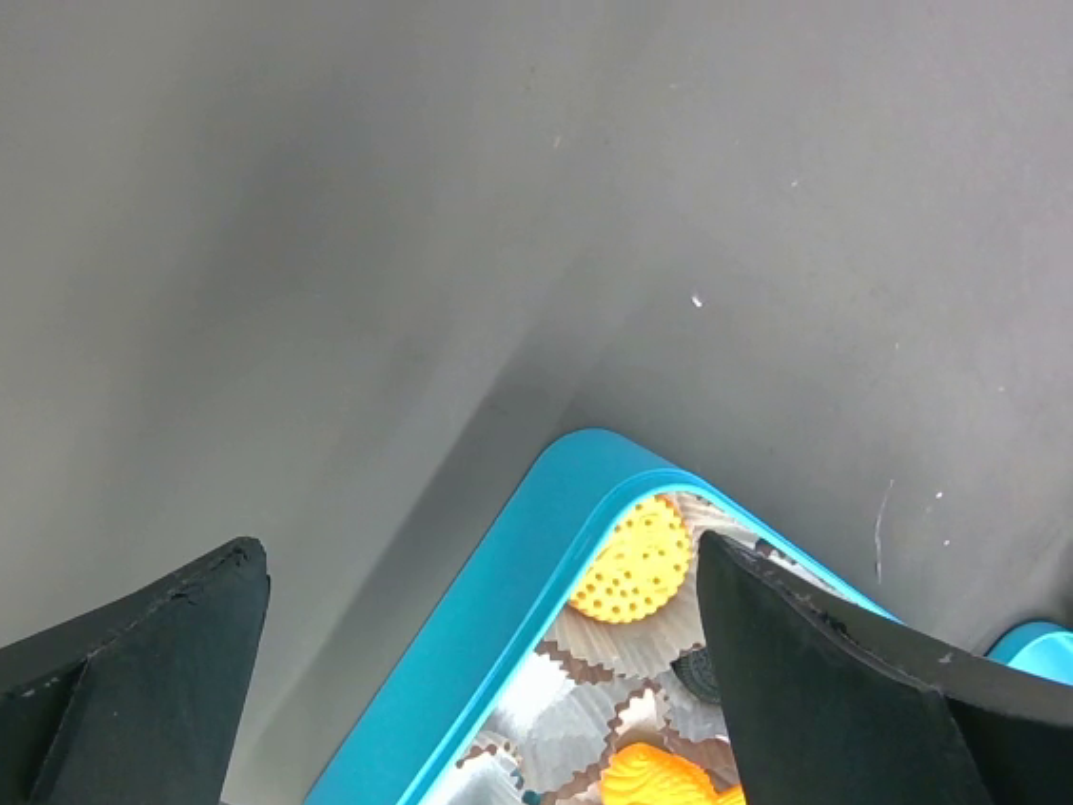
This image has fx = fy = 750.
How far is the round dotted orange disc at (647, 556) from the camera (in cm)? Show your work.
True size: about 4.5 cm
Endpoints: (603, 622), (679, 510)
Apparent size = sqrt((679 - 603)^2 + (622 - 510)^2) = 135 px
Depth = focal length * true size / apparent size = 750 * 4.5 / 135 = 25.0 cm
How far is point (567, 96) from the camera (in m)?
0.22
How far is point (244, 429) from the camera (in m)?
0.22
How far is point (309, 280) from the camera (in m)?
0.21
